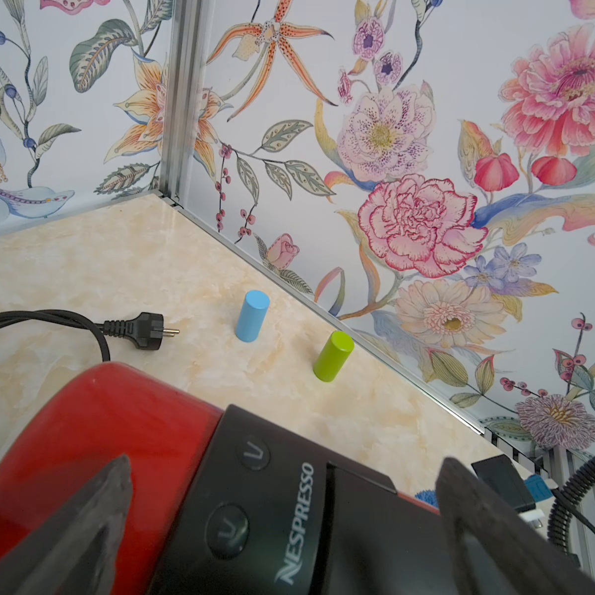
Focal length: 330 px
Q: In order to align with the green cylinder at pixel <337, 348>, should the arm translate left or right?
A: With respect to the fingers, the green cylinder at pixel <337, 348> is located on the right.
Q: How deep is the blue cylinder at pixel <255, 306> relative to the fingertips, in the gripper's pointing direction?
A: The remaining forward travel before the fingers are even with the blue cylinder at pixel <255, 306> is 26.9 centimeters.
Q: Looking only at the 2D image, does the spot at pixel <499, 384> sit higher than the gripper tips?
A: Yes.
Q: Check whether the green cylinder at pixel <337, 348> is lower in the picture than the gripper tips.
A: No.
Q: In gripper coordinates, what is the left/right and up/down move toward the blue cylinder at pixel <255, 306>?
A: The sideways and vertical offset from the gripper's axis to the blue cylinder at pixel <255, 306> is 3.4 centimeters to the left and 9.9 centimeters down.
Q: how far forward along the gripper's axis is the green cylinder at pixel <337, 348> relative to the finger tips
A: Along the tool axis, the green cylinder at pixel <337, 348> sits beyond the tool tip by 25.0 centimeters.
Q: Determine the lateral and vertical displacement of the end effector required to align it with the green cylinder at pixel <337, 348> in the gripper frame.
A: Aligning the claw with the green cylinder at pixel <337, 348> in the gripper's frame takes 6.0 centimeters to the right and 14.0 centimeters down.
